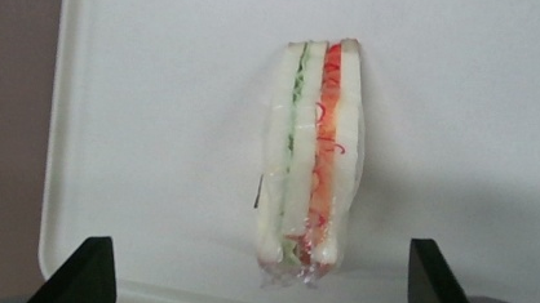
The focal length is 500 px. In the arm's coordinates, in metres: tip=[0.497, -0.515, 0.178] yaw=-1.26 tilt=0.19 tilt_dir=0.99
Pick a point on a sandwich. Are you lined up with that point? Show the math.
Sandwich: pixel (309, 152)
Going straight down, the gripper lands at: (299, 186)
Error right in the picture: about 0.004 m
Error up in the picture: about 0.015 m
Picture right, in the arm's axes = (cos(yaw), sin(yaw)) = (cos(-1.26), sin(-1.26)) = (0.306, -0.952)
Picture up, in the arm's axes = (-sin(yaw), cos(yaw)) = (0.952, 0.306)
Move = error right * picture right + error up * picture up = 0.004 * (0.306, -0.952) + 0.015 * (0.952, 0.306) = (0.016, 0.001) m
Goal = tip + move = (0.497, -0.515) + (0.016, 0.001) = (0.513, -0.514) m
Length of the move = sqrt(0.016^2 + 0.001^2) = 0.016 m
Lined up (within 0.02 m)? 0.016 < 0.02, so yes
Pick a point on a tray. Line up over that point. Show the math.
Tray: pixel (494, 106)
Going straight down, the gripper lands at: (299, 186)
Error right in the picture: about 0.116 m
Error up in the picture: about 0.034 m
Picture right, in the arm's axes = (cos(yaw), sin(yaw)) = (cos(-1.26), sin(-1.26)) = (0.306, -0.952)
Picture up, in the arm's axes = (-sin(yaw), cos(yaw)) = (0.952, 0.306)
Move = error right * picture right + error up * picture up = 0.116 * (0.306, -0.952) + 0.034 * (0.952, 0.306) = (0.068, -0.100) m
Goal = tip + move = (0.497, -0.515) + (0.068, -0.100) = (0.565, -0.615) m
Length of the move = sqrt(0.068^2 + (-0.100)^2) = 0.121 m
Lined up before the move (within 0.02 m)? 0.121 >= 0.02, so no
